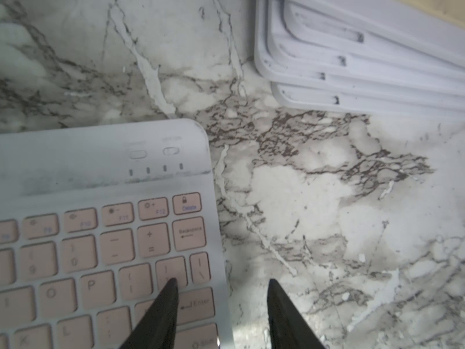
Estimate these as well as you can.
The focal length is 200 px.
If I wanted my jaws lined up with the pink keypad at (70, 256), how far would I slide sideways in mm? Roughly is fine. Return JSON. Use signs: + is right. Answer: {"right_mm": -66}
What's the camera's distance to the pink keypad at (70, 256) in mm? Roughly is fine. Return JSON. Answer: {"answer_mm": 86}
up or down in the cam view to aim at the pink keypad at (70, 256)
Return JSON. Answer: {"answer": "up"}
